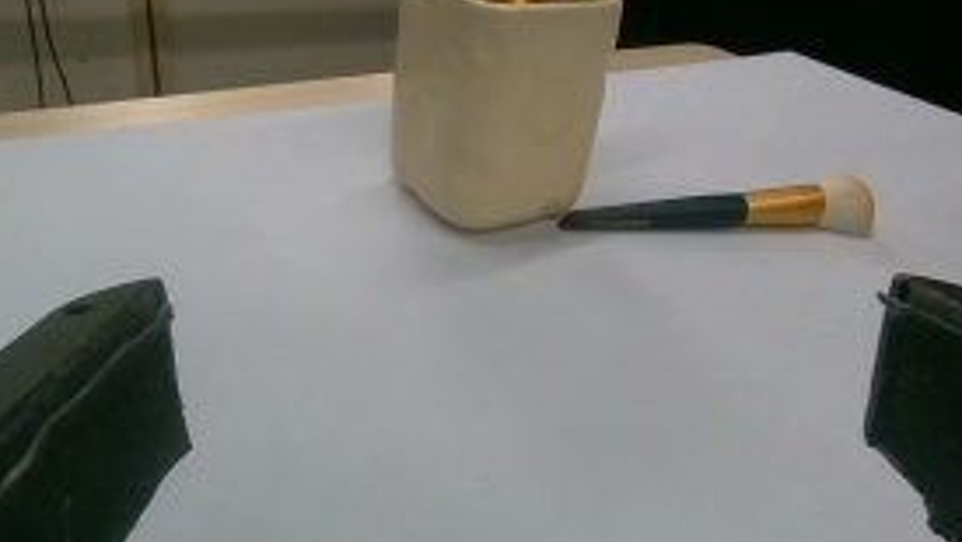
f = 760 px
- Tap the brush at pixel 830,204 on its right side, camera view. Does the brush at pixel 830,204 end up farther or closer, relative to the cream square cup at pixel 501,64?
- Closer.
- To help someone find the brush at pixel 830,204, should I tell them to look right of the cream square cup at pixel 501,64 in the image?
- Yes.
